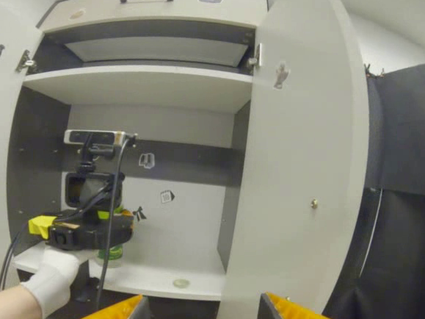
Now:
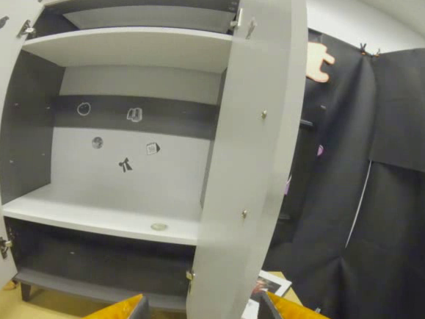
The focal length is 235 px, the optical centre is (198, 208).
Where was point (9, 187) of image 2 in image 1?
[19, 237]
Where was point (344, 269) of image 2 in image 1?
[359, 297]
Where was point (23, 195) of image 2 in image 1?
[34, 245]
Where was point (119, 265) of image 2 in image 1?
hidden
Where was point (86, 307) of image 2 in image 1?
out of view
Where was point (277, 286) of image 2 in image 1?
out of view
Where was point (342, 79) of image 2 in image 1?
hidden
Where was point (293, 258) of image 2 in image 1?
hidden
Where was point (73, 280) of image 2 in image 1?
out of view
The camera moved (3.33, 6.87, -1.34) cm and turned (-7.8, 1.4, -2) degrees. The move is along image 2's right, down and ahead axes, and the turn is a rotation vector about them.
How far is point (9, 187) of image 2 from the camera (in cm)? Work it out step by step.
Match in image 1: (19, 237)
Lens distortion: too large to triangulate
Estimated depth ≈ 44.7 cm
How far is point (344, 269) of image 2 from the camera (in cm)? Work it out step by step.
Match in image 1: (359, 297)
Lens distortion: too large to triangulate
Estimated depth ≈ 108.6 cm
